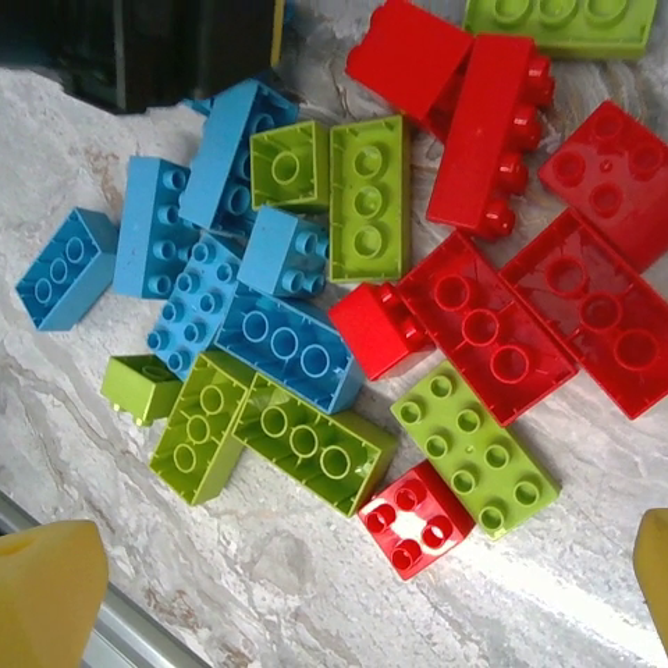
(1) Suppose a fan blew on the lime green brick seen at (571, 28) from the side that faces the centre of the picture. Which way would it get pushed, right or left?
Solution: right
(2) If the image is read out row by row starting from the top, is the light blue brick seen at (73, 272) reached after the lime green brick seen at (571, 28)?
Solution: yes
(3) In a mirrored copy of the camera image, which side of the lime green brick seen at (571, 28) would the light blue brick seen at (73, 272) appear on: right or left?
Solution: right
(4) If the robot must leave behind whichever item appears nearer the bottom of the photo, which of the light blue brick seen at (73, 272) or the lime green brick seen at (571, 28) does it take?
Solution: the lime green brick
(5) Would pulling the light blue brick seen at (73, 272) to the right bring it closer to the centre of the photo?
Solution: yes
